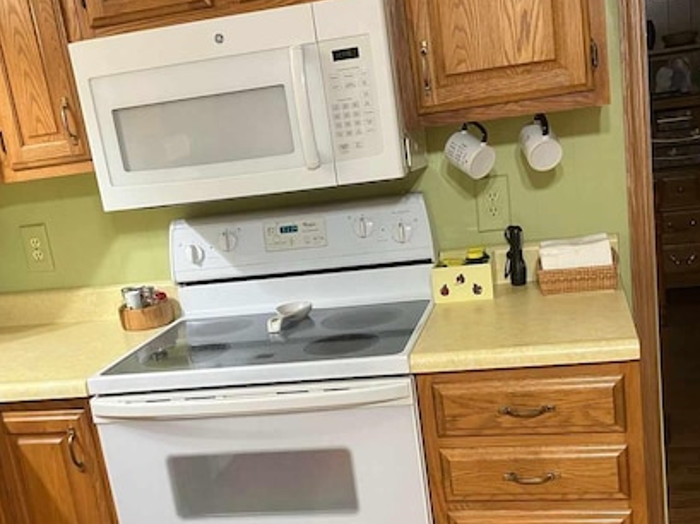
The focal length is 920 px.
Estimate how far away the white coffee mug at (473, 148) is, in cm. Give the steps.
Opposite edges: (473, 122), (473, 180)
Physical span ≈ 14.3 cm
Span in the image = 180 − 122 = 58 px
Depth = focal length × physical span / span in the image = 920 × 14.3 / 58 = 226.8 cm
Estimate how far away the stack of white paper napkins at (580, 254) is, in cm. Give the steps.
Opposite edges: (538, 256), (613, 249)
Physical span ≈ 18.3 cm
Span in the image = √((613 − 538)² + (256 − 249)²) = 75 px
Depth = focal length × physical span / span in the image = 920 × 18.3 / 75 = 224.5 cm
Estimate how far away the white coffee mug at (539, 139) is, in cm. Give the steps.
Opposite edges: (528, 123), (552, 170)
Physical span ≈ 12.8 cm
Span in the image = √((552 − 528)² + (170 − 123)²) = 53 px
Depth = focal length × physical span / span in the image = 920 × 12.8 / 53 = 222.2 cm
